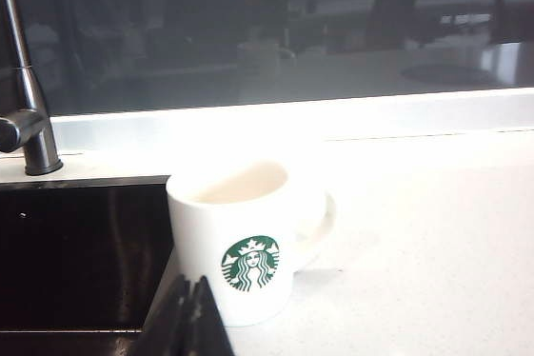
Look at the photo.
How far from the faucet at (25, 128) is the mug at (241, 213)? (Unit: mm) Format: JSON
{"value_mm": 377}
